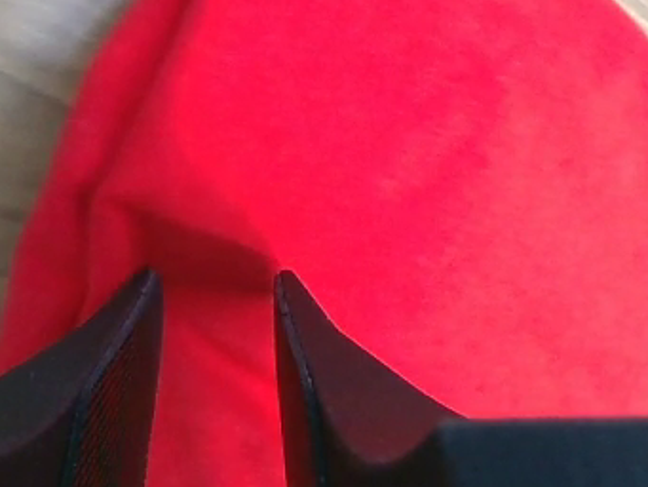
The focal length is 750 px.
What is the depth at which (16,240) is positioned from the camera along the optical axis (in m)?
0.144

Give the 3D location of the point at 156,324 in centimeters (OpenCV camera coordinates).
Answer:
(-3.0, 1.4, 13.2)

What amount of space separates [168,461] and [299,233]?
0.182 feet

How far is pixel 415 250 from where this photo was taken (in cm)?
17.6

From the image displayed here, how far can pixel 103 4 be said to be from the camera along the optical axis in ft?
0.460

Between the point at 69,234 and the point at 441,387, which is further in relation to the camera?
the point at 441,387

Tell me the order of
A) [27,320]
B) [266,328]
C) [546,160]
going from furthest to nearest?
[546,160] > [266,328] > [27,320]

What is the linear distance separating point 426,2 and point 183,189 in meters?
0.067

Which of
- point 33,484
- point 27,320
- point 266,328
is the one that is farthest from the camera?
point 266,328

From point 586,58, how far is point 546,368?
80 mm

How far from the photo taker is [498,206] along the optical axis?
7.22 inches

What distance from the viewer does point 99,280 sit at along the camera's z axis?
0.140 m

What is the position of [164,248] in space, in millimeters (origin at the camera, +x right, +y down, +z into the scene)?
(-32, 1, 147)

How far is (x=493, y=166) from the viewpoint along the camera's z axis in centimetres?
18.0

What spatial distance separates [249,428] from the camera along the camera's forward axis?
0.165 meters

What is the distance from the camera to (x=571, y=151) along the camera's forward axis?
0.626ft

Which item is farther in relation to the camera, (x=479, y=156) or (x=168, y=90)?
(x=479, y=156)

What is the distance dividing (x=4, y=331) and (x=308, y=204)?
0.066 metres

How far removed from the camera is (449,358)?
7.45 inches

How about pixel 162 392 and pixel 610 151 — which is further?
pixel 610 151

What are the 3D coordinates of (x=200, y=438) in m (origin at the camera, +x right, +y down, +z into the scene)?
(-0.027, 0.041, 0.160)

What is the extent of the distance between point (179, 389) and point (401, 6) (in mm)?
94

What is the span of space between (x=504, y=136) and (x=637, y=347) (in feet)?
0.264
